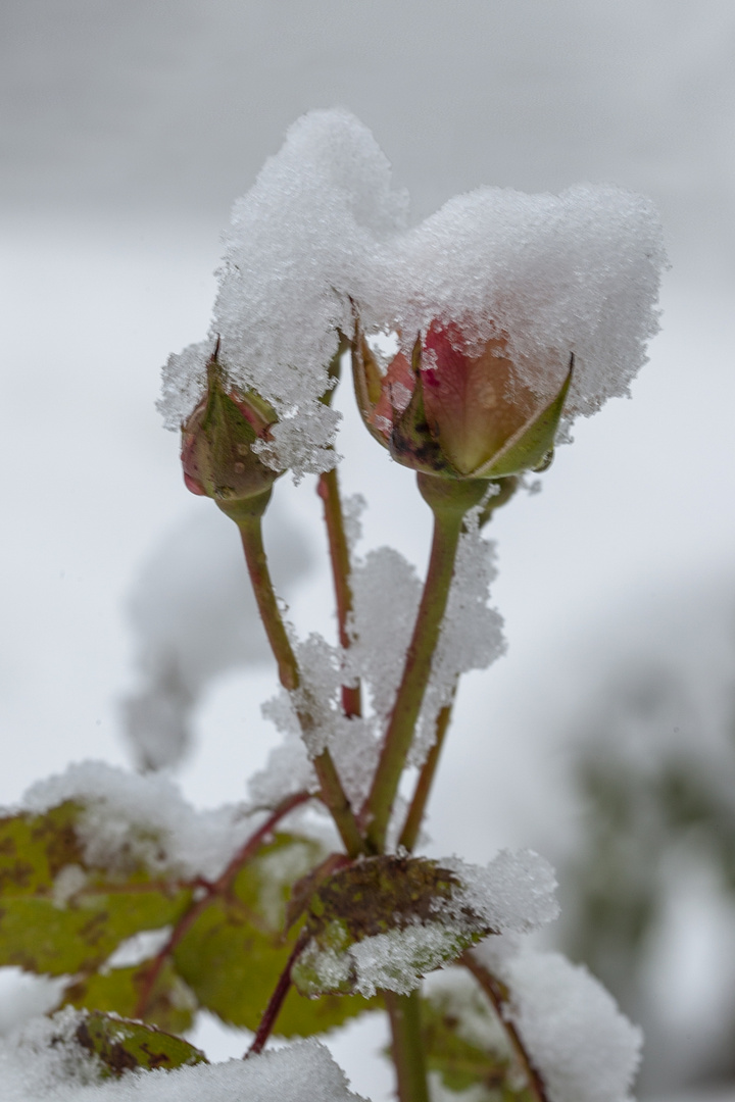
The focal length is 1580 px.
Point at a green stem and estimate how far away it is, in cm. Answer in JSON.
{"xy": [419, 646], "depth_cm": 23.8}
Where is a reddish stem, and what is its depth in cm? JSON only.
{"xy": [338, 573], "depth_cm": 27.0}
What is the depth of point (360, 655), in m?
0.271
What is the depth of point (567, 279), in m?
0.209
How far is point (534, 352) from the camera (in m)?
0.208
